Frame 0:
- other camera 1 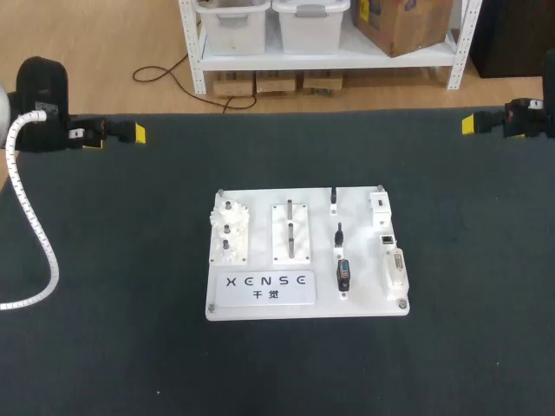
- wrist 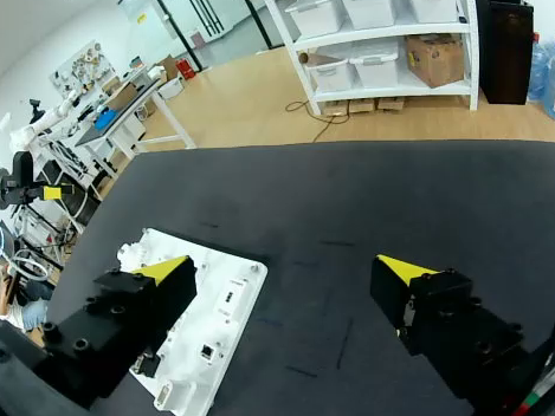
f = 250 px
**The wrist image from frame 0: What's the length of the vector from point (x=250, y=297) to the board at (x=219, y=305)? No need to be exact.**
approximately 0.04 metres

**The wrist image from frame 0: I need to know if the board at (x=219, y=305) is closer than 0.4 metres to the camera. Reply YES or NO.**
YES

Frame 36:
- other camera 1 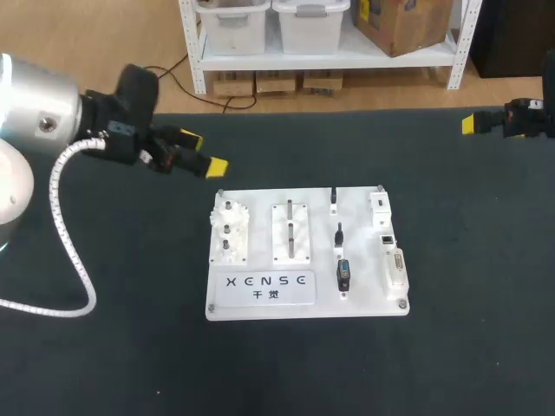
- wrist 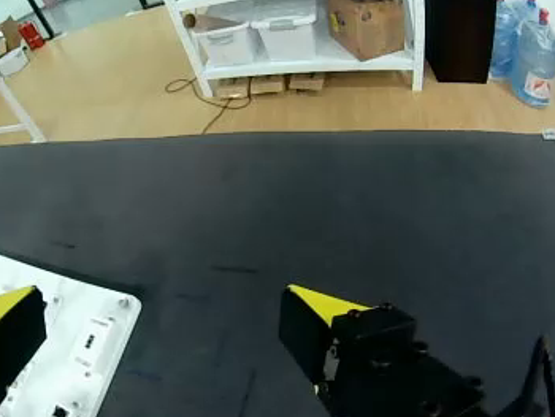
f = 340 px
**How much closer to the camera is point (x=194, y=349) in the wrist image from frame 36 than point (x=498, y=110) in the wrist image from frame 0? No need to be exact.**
0.69 metres

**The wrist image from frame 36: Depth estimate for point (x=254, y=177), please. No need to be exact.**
approximately 0.36 metres

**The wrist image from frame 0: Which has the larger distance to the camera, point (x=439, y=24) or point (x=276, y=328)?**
point (x=439, y=24)

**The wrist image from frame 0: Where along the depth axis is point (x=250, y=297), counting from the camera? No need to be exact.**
approximately 0.30 metres

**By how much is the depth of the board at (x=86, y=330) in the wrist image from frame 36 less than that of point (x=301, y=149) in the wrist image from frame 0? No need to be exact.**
0.18 metres

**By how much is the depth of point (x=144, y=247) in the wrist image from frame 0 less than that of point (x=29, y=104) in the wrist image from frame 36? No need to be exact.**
1.55 metres

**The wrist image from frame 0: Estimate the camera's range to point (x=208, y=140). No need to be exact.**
approximately 1.97 metres

